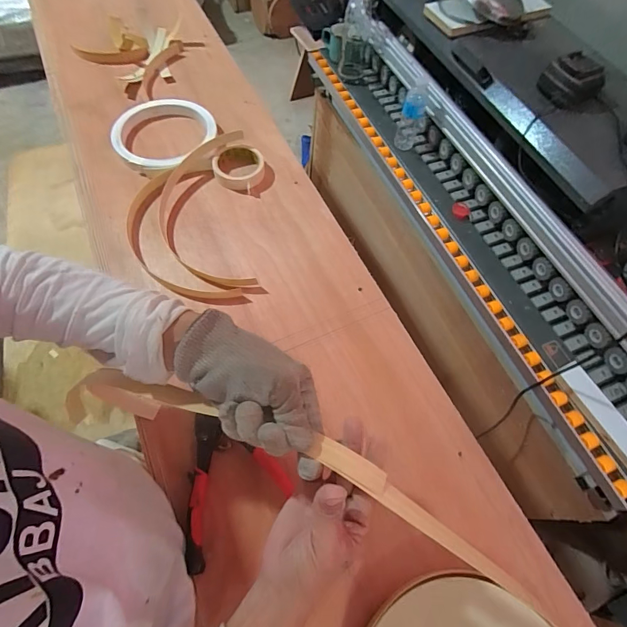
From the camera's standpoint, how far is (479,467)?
501 millimetres

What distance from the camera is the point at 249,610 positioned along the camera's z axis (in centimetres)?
32.3

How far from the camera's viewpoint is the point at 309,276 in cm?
62.4

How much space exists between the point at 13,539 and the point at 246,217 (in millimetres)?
540

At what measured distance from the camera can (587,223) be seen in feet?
2.71

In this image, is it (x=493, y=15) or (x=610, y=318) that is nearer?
(x=610, y=318)

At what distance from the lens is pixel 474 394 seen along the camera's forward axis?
1.08 metres

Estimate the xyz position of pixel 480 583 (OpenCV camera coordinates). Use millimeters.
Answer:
(185, 299, 416)

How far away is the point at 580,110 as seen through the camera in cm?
84.3

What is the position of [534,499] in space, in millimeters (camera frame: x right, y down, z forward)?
(569, 479, 967)

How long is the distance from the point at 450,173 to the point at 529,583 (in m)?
0.93

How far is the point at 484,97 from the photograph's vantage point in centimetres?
91.2

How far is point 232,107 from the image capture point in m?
0.82

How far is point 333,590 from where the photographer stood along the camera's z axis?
0.44 metres

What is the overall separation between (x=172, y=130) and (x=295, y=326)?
19.71 inches

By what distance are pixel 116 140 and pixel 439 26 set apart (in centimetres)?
87.7

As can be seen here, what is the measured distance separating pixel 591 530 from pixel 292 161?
118.3 centimetres

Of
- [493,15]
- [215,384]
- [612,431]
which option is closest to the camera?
[215,384]

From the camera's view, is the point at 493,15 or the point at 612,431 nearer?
the point at 612,431

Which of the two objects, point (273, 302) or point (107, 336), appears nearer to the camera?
point (107, 336)

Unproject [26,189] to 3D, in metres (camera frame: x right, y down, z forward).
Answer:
(-1.412, -0.611, 1.884)

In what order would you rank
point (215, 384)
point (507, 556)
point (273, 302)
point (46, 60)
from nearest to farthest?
point (215, 384)
point (507, 556)
point (273, 302)
point (46, 60)

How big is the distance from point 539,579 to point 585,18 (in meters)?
1.68
